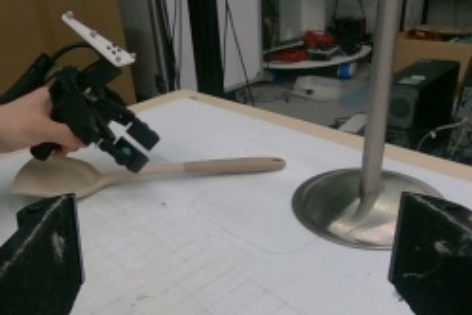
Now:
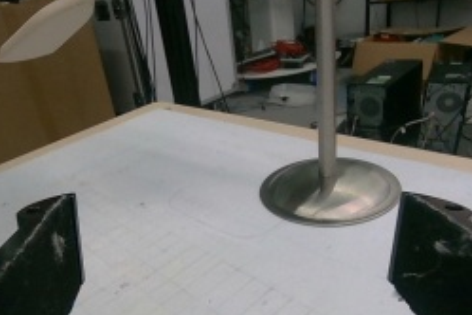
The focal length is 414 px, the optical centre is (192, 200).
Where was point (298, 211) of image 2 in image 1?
[332, 227]
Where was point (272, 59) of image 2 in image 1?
[299, 50]
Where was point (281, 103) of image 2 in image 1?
[305, 96]
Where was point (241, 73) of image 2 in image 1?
[267, 61]
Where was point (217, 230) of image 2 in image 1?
[244, 242]
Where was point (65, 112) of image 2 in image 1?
hidden
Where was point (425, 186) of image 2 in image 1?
out of view
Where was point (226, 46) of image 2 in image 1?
[254, 33]
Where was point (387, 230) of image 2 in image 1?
hidden
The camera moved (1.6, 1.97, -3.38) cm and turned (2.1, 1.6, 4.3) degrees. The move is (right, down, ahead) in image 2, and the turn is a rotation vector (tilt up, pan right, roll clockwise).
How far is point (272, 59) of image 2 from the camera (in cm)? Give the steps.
In image 1: (299, 50)
Lens distortion: small
With the camera's turn undone = (299, 50) rotated by (-2.1, -1.6, -4.3) degrees = (275, 61)
Parallax in x = 275 - 272 = 3 px, too small to triangulate
Depth by eye ≈ 307.8 cm
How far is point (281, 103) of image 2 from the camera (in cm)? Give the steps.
In image 1: (305, 96)
Lens distortion: small
With the camera's turn undone = (305, 96) rotated by (-2.1, -1.6, -4.3) degrees = (284, 105)
Parallax in x = 284 - 281 = 3 px, too small to triangulate
Depth by eye ≈ 284.1 cm
